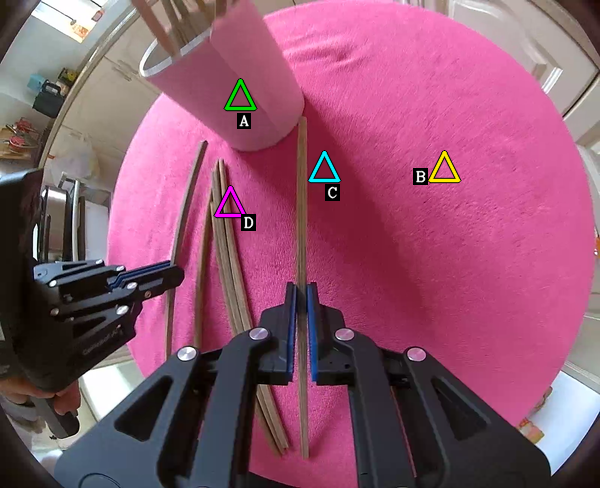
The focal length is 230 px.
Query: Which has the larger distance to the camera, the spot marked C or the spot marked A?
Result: The spot marked C
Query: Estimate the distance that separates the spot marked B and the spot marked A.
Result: About 14.1 cm
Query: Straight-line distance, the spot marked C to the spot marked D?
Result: About 7.9 cm
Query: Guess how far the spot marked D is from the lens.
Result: About 17.8 cm
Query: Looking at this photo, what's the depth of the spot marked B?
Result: About 13.3 cm
